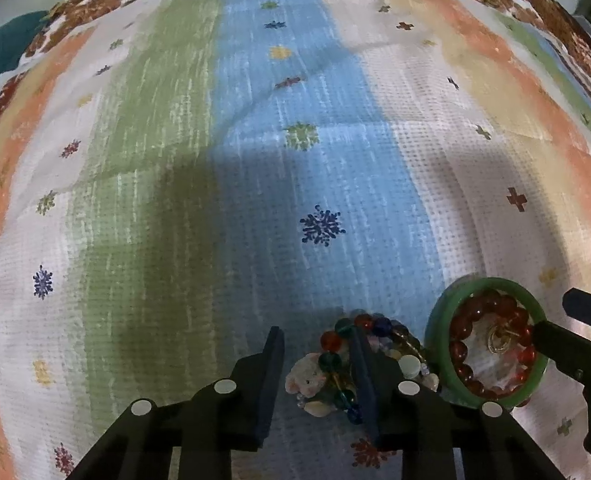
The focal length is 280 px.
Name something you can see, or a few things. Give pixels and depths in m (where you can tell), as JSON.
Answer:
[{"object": "striped cloth", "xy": [265, 193], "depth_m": 0.151}, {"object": "dark red bead bracelet", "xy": [485, 306]}, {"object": "green bangle", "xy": [437, 331]}]

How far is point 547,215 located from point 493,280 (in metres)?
0.09

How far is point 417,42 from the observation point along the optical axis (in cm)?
21.5

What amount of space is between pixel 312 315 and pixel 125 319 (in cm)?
9.8

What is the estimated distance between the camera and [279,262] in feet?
0.45

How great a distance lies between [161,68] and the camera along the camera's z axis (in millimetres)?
200

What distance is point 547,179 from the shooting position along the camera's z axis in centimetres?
15.9

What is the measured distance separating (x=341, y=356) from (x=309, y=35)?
26.6 cm

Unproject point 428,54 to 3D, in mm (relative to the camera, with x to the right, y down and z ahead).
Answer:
(122, -184, 206)

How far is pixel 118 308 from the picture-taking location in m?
0.12

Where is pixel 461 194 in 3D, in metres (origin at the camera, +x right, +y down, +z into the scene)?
(0.100, -0.030, 0.149)

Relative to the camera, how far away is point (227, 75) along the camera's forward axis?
191 mm

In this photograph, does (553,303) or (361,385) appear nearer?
(361,385)

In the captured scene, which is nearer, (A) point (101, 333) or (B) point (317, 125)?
(A) point (101, 333)

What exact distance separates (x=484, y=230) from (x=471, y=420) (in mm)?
121

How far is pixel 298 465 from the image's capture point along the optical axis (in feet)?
0.32

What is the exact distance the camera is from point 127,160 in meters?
0.16

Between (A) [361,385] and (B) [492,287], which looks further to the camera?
(B) [492,287]
